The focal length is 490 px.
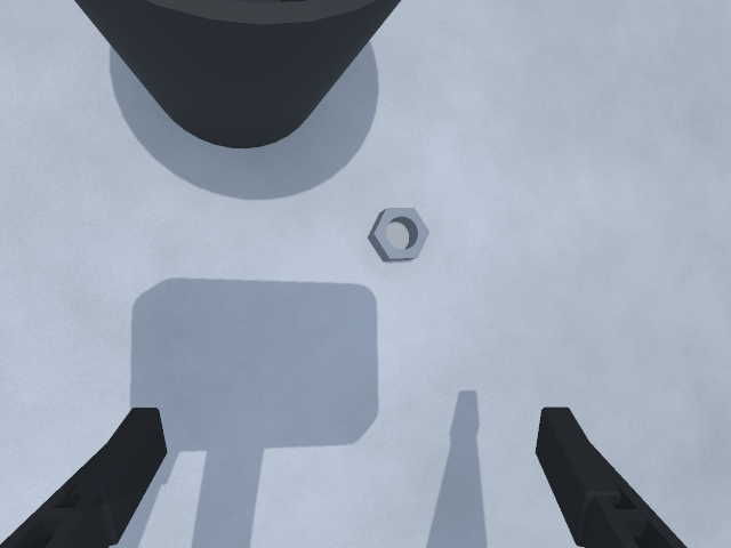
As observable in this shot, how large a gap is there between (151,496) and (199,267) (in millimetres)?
66

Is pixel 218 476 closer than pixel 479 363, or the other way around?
pixel 218 476

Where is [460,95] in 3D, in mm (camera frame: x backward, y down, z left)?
(-173, -63, -34)

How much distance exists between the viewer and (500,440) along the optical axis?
167mm

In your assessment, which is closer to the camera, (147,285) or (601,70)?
(147,285)

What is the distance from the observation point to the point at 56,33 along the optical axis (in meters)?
0.14

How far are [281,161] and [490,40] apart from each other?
0.293 feet

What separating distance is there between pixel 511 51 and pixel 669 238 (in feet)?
0.31

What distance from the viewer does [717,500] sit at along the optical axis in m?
0.19

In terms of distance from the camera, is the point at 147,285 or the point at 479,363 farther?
the point at 479,363

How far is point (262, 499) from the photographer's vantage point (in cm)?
14.7

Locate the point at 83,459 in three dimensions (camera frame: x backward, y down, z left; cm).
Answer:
(-13.6, 5.1, 7.8)

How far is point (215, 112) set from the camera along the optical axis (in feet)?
0.37

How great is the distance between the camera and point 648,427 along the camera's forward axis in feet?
0.60

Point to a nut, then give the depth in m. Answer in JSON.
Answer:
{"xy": [410, 225], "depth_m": 0.160}

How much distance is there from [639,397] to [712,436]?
36mm

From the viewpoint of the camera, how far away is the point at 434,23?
0.567ft

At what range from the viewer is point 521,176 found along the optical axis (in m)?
0.18
